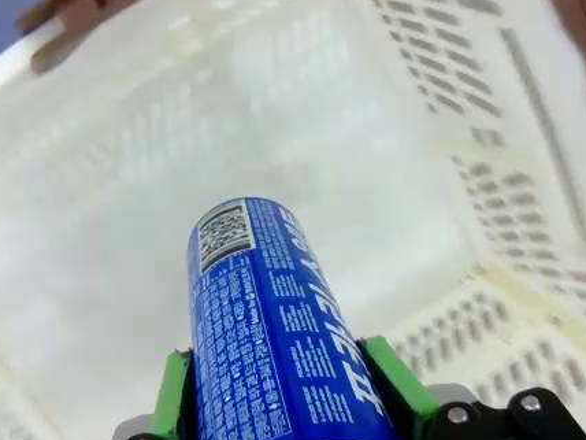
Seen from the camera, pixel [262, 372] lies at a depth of 4.6 inches.
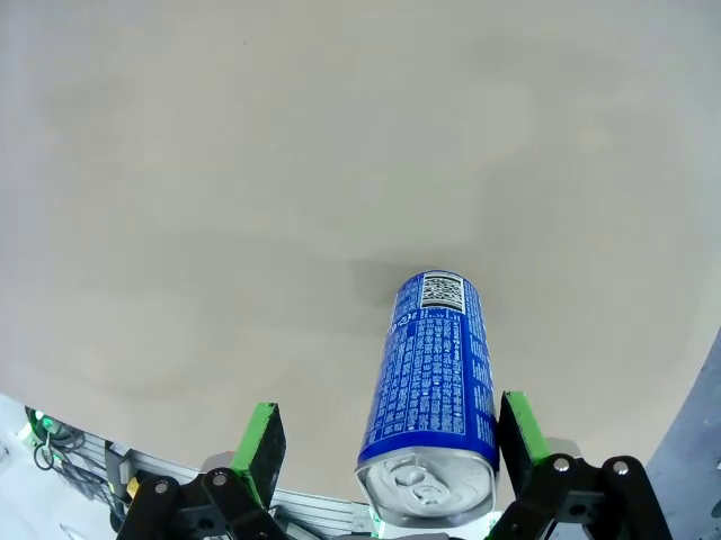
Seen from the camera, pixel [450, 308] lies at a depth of 6.1 inches.
